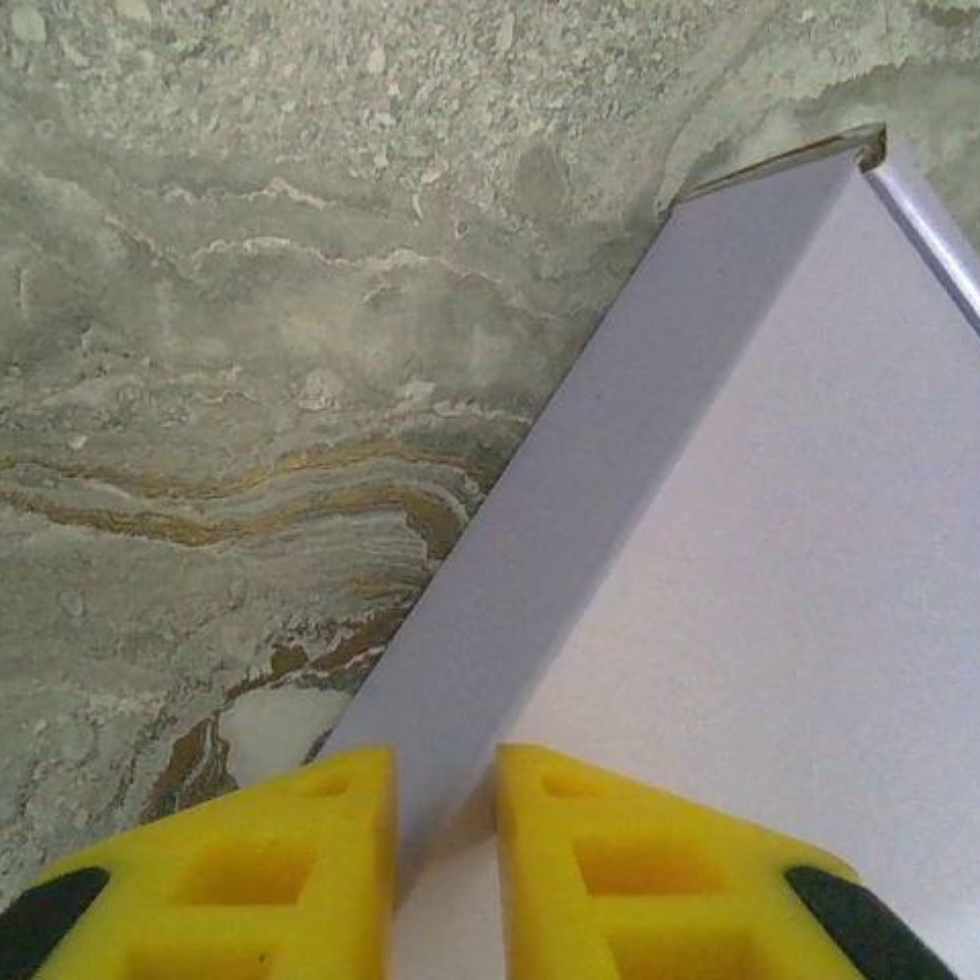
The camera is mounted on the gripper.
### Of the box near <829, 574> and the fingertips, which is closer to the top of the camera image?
the box near <829, 574>

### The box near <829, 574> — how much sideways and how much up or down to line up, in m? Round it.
right by 0.05, then up by 0.01

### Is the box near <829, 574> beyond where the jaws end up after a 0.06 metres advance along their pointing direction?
nope

